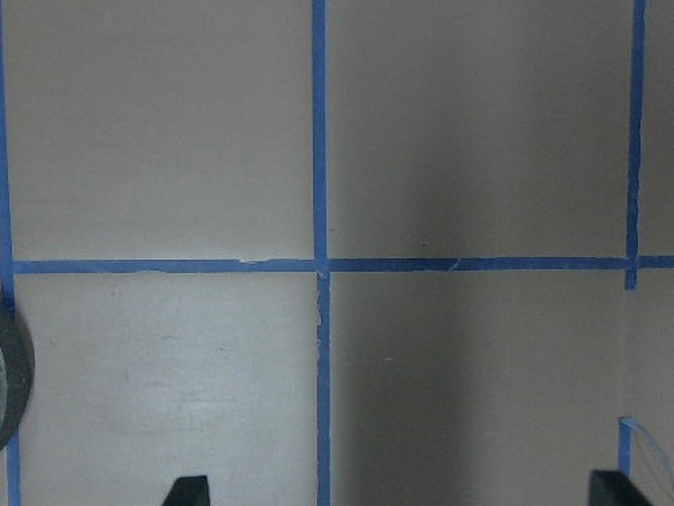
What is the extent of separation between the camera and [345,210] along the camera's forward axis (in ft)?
1.564

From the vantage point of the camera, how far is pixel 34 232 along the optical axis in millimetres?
475

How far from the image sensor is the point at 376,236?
1.568 ft

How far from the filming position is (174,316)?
479 mm

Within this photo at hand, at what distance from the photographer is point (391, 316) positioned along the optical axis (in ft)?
1.578

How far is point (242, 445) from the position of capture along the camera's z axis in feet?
1.591

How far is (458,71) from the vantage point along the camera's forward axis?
473 mm

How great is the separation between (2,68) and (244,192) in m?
0.201

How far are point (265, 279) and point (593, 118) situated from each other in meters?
0.281

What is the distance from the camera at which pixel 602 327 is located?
484 millimetres

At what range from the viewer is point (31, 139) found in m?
0.471

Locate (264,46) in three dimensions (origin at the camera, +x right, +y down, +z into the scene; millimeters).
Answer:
(-55, -155, 470)

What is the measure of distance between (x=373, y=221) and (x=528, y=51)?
6.88 inches

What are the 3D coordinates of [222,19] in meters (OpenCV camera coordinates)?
(-0.085, -0.175, 0.469)

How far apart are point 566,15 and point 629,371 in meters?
0.280

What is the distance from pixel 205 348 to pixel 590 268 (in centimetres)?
30.6

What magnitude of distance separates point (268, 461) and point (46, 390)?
18.0cm

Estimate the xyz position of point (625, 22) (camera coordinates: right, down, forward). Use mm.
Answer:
(220, -176, 472)
